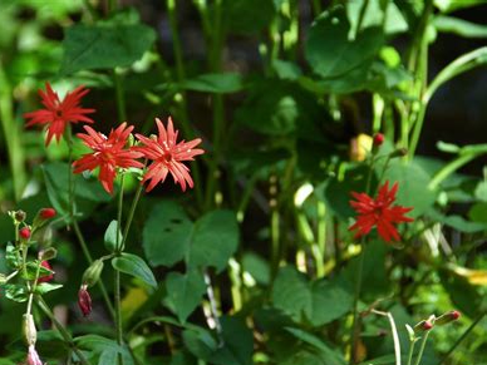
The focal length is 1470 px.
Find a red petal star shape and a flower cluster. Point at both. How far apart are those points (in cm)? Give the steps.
Red petal star shape: at (168, 156), depth ~ 74.8 cm
Flower cluster: at (118, 144), depth ~ 74.7 cm
Difference across the image ~ 2.6 cm
Depth difference = 74.8 - 74.7 = 0.1 cm
Distance = sqrt(difference across the image**2 + depth difference**2) = sqrt(2.6**2 + 0.1**2) = 2.6 cm
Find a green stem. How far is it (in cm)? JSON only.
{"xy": [90, 261], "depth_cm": 85.7}
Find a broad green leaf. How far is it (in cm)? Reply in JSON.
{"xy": [104, 47], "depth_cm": 93.9}
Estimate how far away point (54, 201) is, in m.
0.888
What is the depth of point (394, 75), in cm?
95.0
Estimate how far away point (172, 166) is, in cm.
74.9
